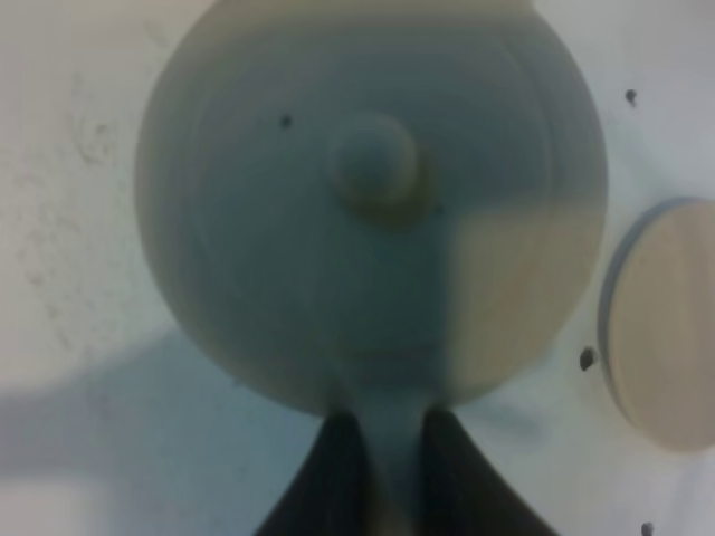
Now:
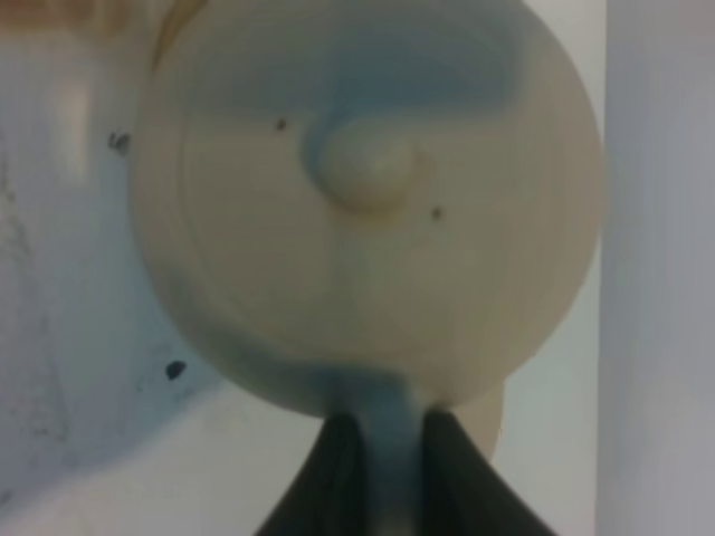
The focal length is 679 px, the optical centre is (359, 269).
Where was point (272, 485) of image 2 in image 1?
[493, 389]
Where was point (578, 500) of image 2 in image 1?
out of view
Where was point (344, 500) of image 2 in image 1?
on the gripper
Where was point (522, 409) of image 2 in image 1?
out of view
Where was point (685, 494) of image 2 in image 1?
out of view
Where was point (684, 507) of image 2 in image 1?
out of view
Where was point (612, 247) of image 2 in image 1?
out of view
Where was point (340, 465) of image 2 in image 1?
on the gripper
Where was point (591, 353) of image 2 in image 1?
out of view
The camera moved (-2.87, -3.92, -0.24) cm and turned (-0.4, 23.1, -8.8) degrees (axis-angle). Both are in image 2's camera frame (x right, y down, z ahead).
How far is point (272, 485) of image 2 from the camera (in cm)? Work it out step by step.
In image 1: (493, 389)
Lens distortion: small
With the camera's turn undone = (493, 389) rotated by (0.4, -23.1, 8.8) degrees = (197, 383)
Shift in y = 383 - 485 = -102 px
Pixels from centre = 383 - 269 = 114 px
Depth = (focal length * move down - pixels from centre * move ahead) / shift = (679 * (-3.92) - 114 * (-0.24)) / (-102) = (-2661.68 - (-27.36)) / (-102) = -2634.32 / (-102) = 25.8 cm
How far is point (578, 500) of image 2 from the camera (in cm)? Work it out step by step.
In image 1: out of view, so can't triangulate
Depth ~ 53.2 cm
